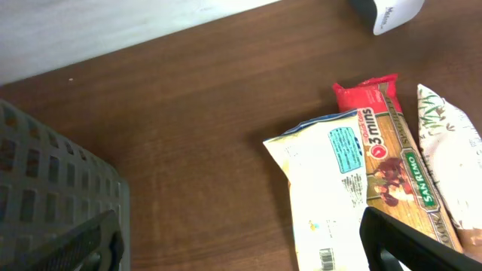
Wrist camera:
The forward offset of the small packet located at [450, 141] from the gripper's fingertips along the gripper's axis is 19.6 centimeters.
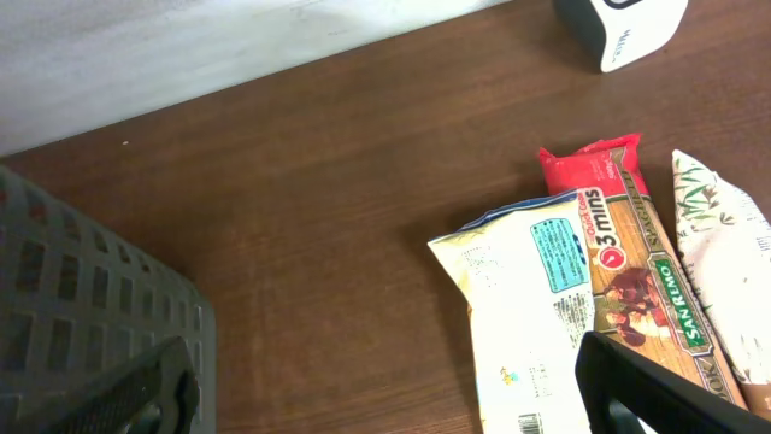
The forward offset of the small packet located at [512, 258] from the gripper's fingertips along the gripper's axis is 20.8 centimeters.
